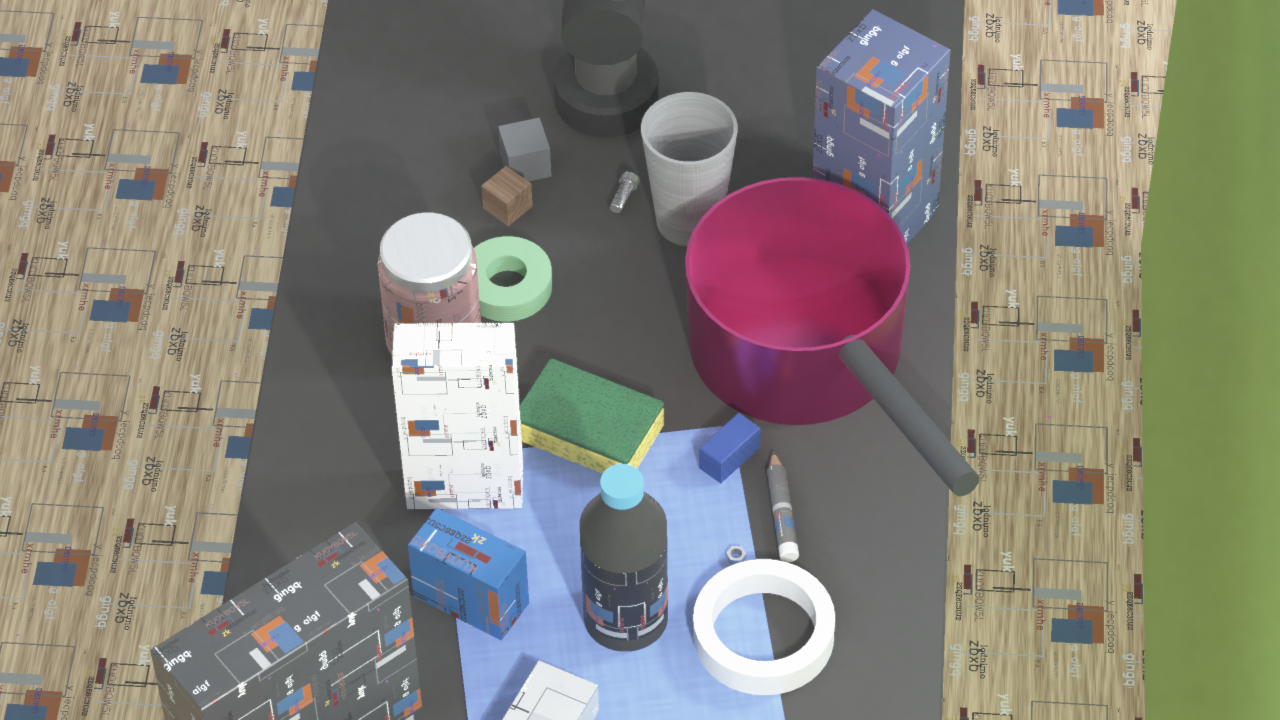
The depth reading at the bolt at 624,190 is 2.96 meters.
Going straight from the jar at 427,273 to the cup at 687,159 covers 0.27 meters.
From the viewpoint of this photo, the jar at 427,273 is 2.78 meters away.
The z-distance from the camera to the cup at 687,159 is 2.94 meters.
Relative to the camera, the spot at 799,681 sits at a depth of 2.67 meters.
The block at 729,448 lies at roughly 2.78 meters from the camera.
